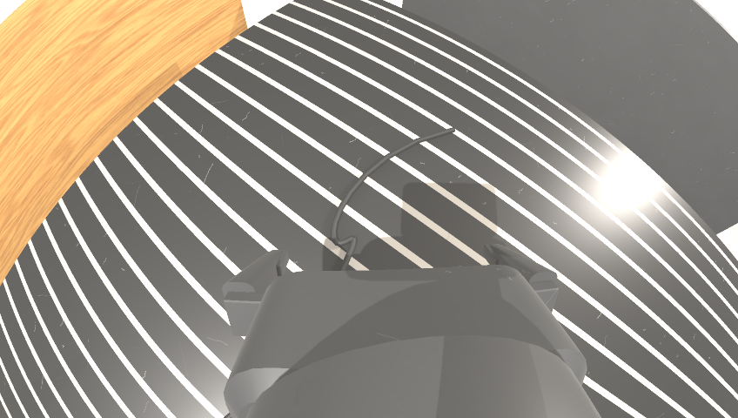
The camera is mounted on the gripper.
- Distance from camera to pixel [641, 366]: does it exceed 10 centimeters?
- Yes
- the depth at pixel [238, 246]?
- Roughly 23.0 centimeters
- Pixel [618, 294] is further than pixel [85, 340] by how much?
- Roughly 3.7 centimeters
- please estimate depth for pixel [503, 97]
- Roughly 30.3 centimeters
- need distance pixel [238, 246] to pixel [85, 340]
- Roughly 15.8 centimeters
